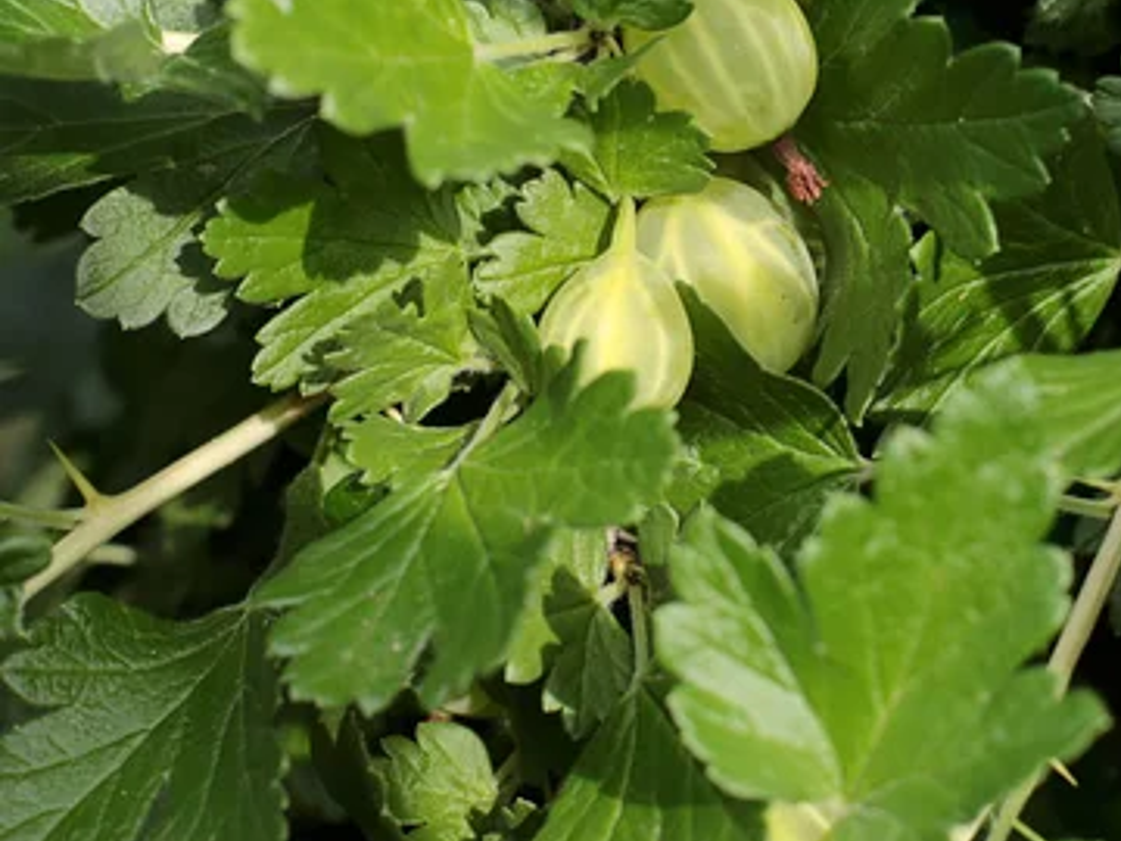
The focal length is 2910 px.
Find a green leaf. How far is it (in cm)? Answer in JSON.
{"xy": [889, 649], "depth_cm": 25.3}
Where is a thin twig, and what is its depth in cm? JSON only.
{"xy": [169, 487], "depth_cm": 31.3}
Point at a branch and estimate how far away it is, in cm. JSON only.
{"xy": [1082, 630], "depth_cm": 29.0}
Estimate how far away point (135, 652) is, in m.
0.312
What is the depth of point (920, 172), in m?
0.289
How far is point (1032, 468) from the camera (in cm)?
25.0
